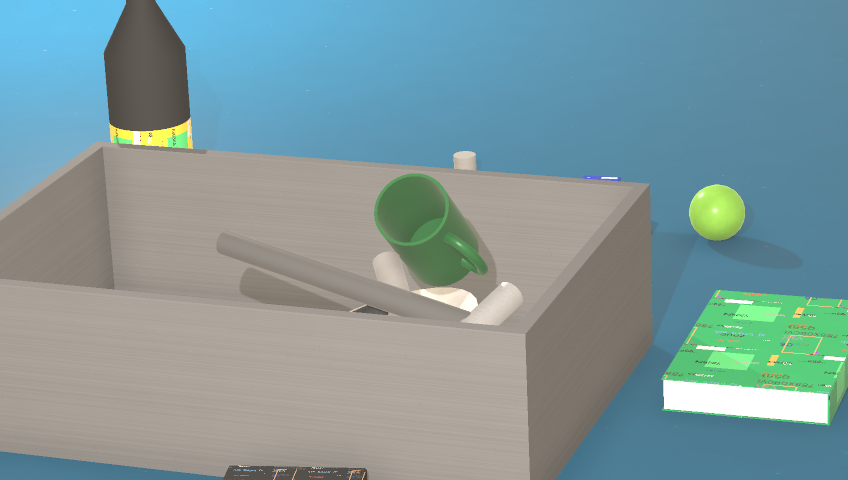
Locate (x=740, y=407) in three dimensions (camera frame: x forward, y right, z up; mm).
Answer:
(2780, 298, -157)

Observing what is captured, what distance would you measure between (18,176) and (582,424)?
1039mm

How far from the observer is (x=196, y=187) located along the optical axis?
306.0cm

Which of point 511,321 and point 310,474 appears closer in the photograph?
point 310,474

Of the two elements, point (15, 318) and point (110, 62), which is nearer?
point (15, 318)

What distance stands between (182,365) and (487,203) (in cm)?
42.1

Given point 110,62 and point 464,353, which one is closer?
point 464,353

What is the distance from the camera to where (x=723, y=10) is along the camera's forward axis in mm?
4067

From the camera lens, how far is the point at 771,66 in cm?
381.5

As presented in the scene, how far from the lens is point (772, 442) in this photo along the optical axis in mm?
2725

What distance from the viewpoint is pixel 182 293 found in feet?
10.203

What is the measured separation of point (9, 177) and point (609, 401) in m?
0.999

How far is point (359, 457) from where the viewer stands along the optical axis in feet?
8.688

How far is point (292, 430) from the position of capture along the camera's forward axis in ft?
8.734

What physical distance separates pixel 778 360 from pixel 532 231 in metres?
0.289

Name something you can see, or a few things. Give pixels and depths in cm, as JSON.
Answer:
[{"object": "book", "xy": [763, 359], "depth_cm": 282.6}, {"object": "mug", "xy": [427, 230], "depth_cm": 285.7}]

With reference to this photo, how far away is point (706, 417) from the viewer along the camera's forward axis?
2.784 meters

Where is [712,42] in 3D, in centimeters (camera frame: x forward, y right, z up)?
(392.6, 38.3, 26.2)
